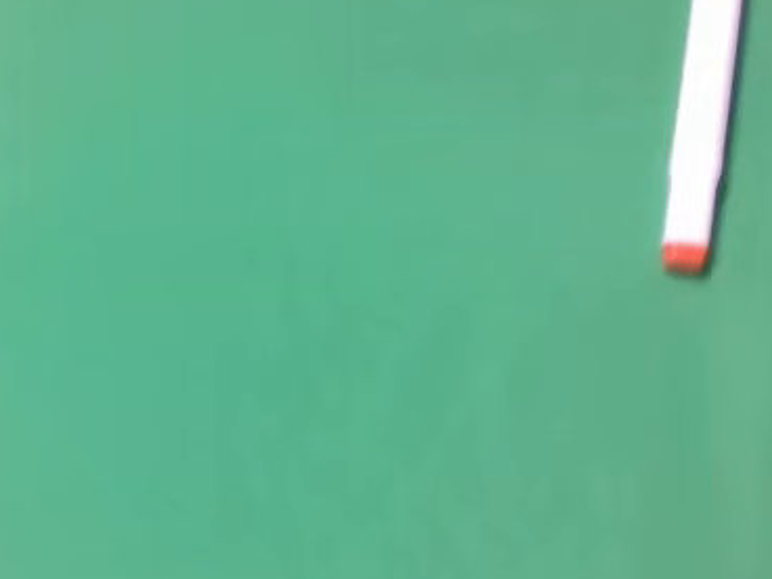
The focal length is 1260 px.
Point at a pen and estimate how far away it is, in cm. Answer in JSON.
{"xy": [704, 51], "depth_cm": 41.8}
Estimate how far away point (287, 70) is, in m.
0.451
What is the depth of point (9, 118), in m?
0.461
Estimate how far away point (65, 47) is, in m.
0.465
